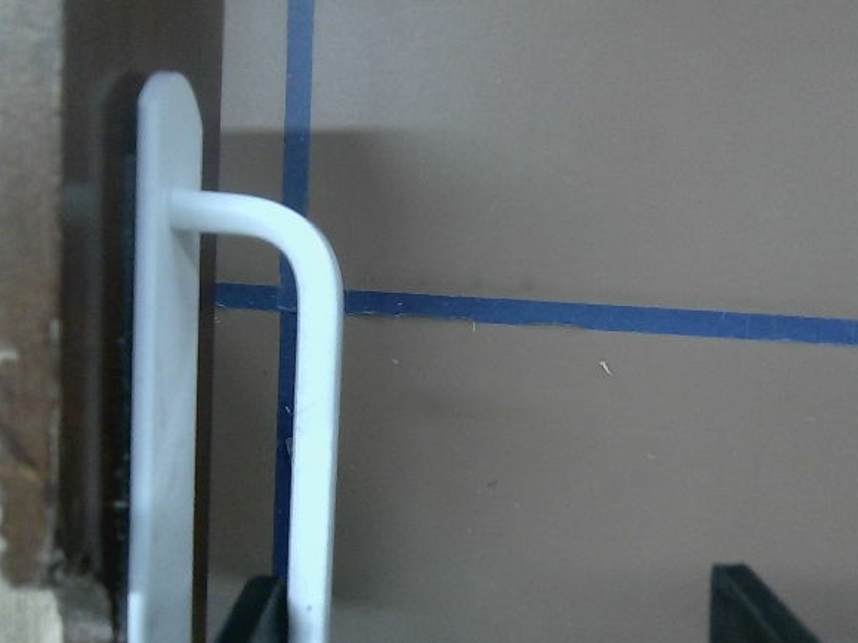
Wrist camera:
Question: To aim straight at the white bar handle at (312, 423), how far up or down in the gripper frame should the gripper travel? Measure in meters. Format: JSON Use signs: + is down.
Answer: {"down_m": -0.044}

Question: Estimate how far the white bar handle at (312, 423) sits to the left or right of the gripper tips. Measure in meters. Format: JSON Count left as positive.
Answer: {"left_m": 0.037}

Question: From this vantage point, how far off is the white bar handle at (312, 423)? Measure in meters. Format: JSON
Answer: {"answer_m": 0.129}

